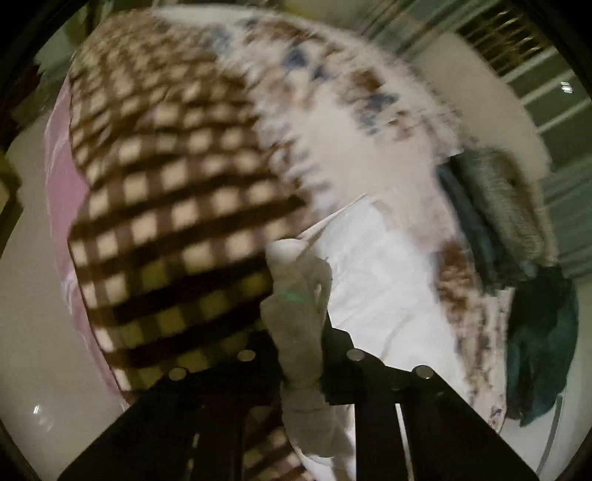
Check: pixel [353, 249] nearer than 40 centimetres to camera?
yes
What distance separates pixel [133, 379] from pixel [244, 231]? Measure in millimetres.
~136 millimetres
